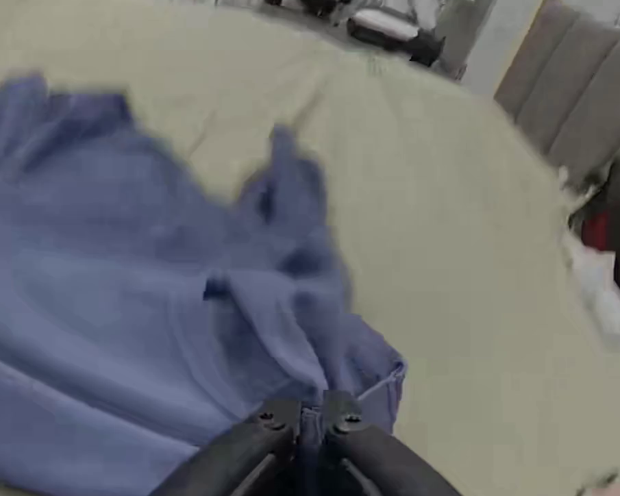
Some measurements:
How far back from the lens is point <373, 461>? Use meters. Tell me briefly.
Seen from the camera, point <373, 461> lies at a depth of 0.075 m.
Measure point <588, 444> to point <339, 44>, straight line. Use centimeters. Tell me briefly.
Taking depth into account, point <588, 444> and point <339, 44> are 85.8 cm apart.
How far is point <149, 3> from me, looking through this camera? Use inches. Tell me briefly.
The distance from the camera to point <149, 3> is 25.4 in.
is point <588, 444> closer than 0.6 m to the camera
yes
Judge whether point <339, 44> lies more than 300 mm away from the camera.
yes
